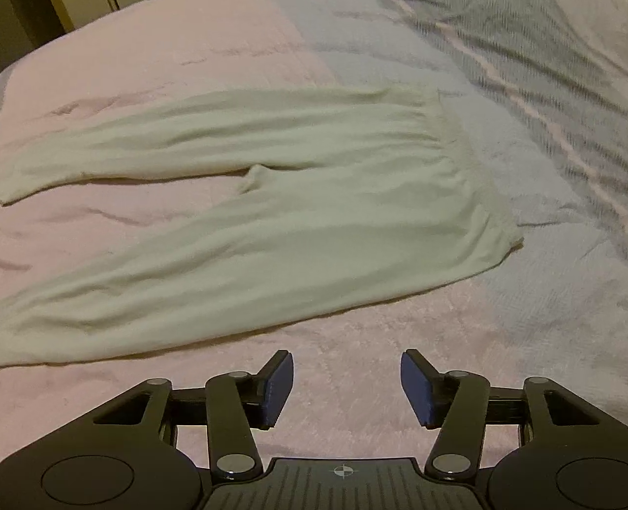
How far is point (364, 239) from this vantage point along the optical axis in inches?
15.32

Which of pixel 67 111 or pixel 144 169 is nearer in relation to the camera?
pixel 144 169

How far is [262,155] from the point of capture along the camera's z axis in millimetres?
482

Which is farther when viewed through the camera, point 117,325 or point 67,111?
point 67,111

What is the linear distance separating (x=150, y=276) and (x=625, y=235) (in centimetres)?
61.3

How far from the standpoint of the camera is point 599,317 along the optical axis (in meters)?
0.31

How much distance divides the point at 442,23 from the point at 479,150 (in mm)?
384

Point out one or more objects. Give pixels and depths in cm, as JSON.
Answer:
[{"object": "waistband", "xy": [480, 190], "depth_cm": 41.1}]

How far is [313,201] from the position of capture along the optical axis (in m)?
0.42

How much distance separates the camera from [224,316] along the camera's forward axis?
1.192 feet

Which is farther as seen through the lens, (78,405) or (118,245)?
(118,245)

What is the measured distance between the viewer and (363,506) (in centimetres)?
4.6

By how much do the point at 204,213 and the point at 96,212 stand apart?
0.20 meters

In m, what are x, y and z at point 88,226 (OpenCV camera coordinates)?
(-0.336, -0.044, 0.471)

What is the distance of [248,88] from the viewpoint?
561 millimetres

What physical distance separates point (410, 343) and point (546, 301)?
16.1 centimetres

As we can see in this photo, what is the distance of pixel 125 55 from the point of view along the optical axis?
27.67 inches

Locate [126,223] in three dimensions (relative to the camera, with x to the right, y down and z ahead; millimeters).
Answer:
(-263, -46, 466)
